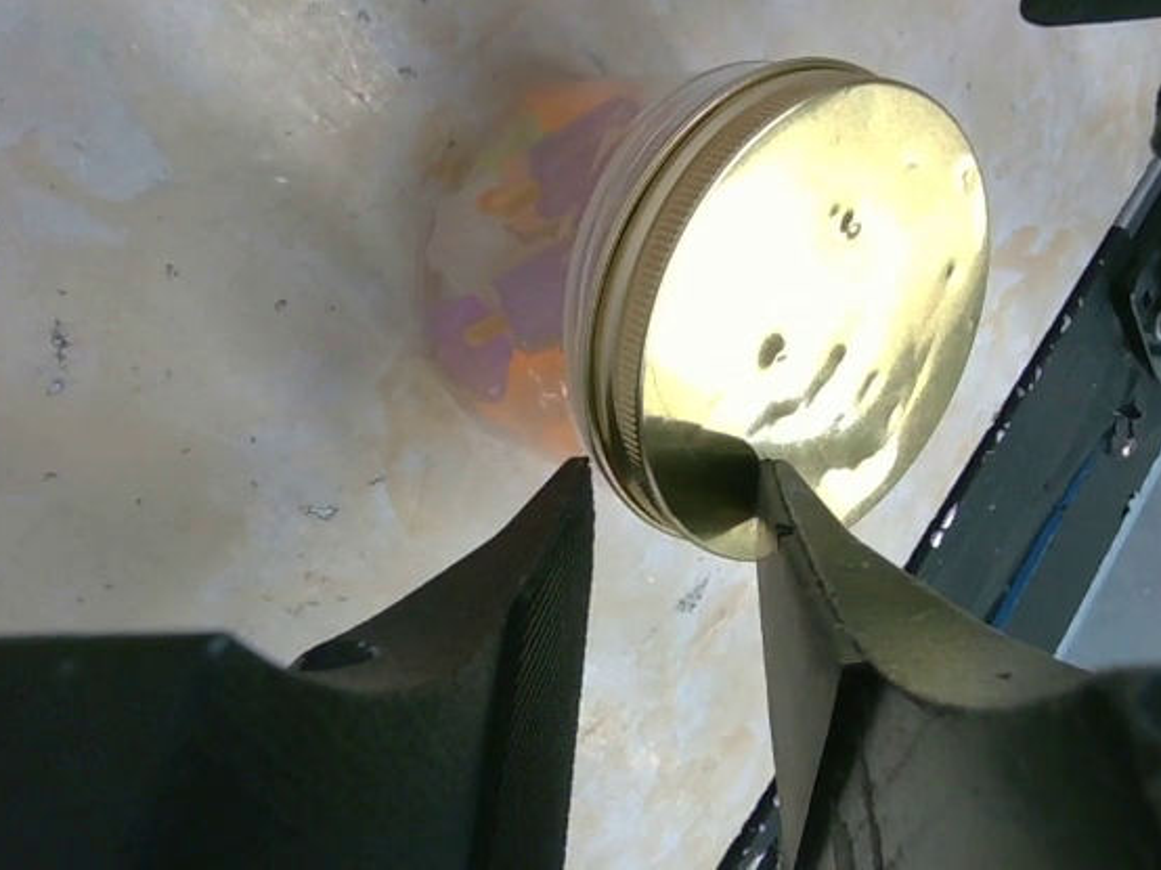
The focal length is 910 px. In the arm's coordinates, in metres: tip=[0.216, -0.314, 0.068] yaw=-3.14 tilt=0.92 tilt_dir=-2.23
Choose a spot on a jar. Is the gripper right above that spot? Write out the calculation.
Jar: at (707, 246)
Spot straight below the gripper: (674, 484)
Error right in the picture ≈ -0.007 m, ignoring height (the point only appears right of the landing spot because of the viewpoint)
Error up in the picture ≈ 0.039 m
Picture right, in the arm's axes = (cos(yaw), sin(yaw)) = (cos(-3.14), sin(-3.14)) = (-1.000, -0.002)
Picture up, in the arm's axes = (-sin(yaw), cos(yaw)) = (0.002, -1.000)
Move = error right × picture right + error up × picture up = -0.007 × (-1.000, -0.002) + 0.039 × (0.002, -1.000) = (0.007, -0.039) m
New position = tip + move = (0.216, -0.314) + (0.007, -0.039) = (0.223, -0.353) m
Distance to move = √(0.007² + (-0.039)²) = 0.040 m
Lined up (within 0.02 m)? 0.040 ≥ 0.02, so no
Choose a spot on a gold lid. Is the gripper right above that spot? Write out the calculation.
Gold lid: at (786, 323)
Spot straight below the gripper: (674, 484)
Error right in the picture ≈ 0.010 m
Error up in the picture ≈ 0.027 m
Picture right, in the arm's axes = (cos(yaw), sin(yaw)) = (cos(-3.14), sin(-3.14)) = (-1.000, -0.002)
Picture up, in the arm's axes = (-sin(yaw), cos(yaw)) = (0.002, -1.000)
Move = error right × picture right + error up × picture up = 0.010 × (-1.000, -0.002) + 0.027 × (0.002, -1.000) = (-0.010, -0.027) m
New position = tip + move = (0.216, -0.314) + (-0.010, -0.027) = (0.206, -0.341) m
Distance to move = √((-0.010)² + (-0.027)²) = 0.029 m
Lined up (within 0.02 m)? 0.029 ≥ 0.02, so no
